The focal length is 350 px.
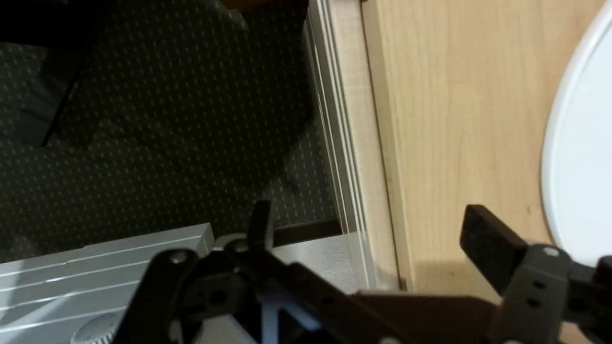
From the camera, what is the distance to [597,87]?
0.200m

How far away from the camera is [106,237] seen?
1.018 meters

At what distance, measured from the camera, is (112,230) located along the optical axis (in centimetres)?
101.3

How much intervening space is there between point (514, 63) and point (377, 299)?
0.166m

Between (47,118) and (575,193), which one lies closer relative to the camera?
(575,193)

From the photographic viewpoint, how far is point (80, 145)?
0.937 metres

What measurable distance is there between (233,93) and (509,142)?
0.794 meters

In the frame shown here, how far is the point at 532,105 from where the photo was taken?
201 millimetres

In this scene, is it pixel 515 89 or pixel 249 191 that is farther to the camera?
pixel 249 191

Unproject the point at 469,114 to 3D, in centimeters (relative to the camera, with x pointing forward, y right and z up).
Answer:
(20.0, 9.3, 3.4)

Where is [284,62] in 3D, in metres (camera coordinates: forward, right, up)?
(0.891, -0.057, 0.283)

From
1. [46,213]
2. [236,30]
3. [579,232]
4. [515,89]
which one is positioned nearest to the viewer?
[515,89]

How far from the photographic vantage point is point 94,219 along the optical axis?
3.283 ft

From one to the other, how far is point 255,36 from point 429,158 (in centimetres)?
76.8

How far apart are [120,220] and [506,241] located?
3.518 feet

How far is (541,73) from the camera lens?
0.644 feet

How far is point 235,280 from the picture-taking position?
0.112m

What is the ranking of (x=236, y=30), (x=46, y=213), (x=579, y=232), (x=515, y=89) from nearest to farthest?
(x=515, y=89) → (x=579, y=232) → (x=236, y=30) → (x=46, y=213)

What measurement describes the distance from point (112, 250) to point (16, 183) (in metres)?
0.425

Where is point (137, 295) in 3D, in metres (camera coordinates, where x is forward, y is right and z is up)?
(0.091, -0.044, -0.032)

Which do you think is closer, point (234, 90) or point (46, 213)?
point (234, 90)

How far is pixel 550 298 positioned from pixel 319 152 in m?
0.885

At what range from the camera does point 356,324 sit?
0.074m
